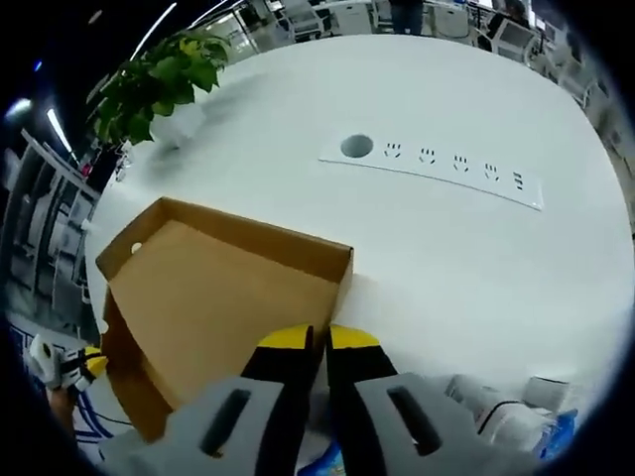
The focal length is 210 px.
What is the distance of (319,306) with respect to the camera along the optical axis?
15.7 cm

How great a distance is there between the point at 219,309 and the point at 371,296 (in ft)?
0.442

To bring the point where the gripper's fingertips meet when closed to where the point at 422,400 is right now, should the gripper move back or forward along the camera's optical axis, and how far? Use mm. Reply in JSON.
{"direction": "back", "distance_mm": 83}

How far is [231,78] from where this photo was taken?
1.808 feet

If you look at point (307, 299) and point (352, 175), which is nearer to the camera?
point (307, 299)

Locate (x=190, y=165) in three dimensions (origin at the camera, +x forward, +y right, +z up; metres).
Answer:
(0.358, -0.266, 0.144)

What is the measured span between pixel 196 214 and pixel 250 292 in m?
0.118

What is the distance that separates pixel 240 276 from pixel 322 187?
0.128 meters

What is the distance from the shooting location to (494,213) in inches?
6.21

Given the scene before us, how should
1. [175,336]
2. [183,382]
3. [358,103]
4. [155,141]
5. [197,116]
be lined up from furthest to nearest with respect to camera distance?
[155,141] → [197,116] → [358,103] → [175,336] → [183,382]

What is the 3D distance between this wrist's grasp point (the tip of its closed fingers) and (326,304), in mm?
30

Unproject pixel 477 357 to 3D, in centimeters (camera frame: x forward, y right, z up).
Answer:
(11.7, 13.9, -10.7)

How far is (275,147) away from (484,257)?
0.976 ft

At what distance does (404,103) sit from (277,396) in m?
0.348

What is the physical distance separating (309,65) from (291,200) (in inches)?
16.21

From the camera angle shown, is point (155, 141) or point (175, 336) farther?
point (155, 141)

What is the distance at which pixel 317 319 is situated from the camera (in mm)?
149

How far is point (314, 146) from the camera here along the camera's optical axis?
0.856ft

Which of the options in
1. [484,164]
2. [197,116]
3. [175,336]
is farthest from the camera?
[197,116]

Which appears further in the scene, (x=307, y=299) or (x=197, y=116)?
(x=197, y=116)

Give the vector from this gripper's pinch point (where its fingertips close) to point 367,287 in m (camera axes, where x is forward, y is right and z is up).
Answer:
(0.048, 0.032, 0.009)

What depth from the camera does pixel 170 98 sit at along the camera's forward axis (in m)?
0.273

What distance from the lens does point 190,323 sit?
0.506ft

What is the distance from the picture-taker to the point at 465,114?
8.35 inches

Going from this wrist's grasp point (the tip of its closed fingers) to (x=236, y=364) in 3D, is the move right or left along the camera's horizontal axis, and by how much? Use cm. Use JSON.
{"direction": "left", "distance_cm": 7.4}

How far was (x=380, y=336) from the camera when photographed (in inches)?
6.11

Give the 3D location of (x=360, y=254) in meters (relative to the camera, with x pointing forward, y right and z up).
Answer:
(0.189, 0.039, -0.018)
